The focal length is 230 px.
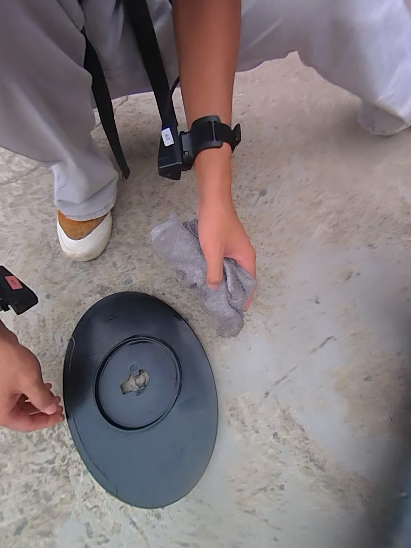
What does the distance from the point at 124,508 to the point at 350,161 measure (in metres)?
0.781

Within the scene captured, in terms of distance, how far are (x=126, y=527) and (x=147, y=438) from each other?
0.353 feet

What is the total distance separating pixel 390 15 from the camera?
0.367 m

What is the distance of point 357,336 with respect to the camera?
379 millimetres

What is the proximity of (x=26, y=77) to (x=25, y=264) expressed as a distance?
1.278 ft

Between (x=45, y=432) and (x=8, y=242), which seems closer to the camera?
(x=45, y=432)

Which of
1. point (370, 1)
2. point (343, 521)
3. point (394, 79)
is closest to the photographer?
point (343, 521)

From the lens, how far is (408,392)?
0.340 metres

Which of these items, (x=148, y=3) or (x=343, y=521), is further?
(x=148, y=3)

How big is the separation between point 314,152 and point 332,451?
0.597 m

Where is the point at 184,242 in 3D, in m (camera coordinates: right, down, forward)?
(-0.028, -0.042, 0.303)

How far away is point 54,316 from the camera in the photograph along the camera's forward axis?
42.3cm

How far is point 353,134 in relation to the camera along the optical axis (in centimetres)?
58.8

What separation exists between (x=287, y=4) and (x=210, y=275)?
1.273ft

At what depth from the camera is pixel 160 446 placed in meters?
0.317

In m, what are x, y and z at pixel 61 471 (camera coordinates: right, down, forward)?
(-0.210, 0.288, 0.329)

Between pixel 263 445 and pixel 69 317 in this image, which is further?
pixel 69 317

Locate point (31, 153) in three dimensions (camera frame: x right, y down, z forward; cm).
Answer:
(-21.2, -14.7, 27.6)

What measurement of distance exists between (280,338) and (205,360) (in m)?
0.132

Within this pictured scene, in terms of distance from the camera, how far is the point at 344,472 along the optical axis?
1.019ft

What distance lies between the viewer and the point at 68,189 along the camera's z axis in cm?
38.1

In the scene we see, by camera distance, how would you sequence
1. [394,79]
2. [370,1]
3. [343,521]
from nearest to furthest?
1. [343,521]
2. [370,1]
3. [394,79]

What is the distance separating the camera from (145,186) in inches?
21.27
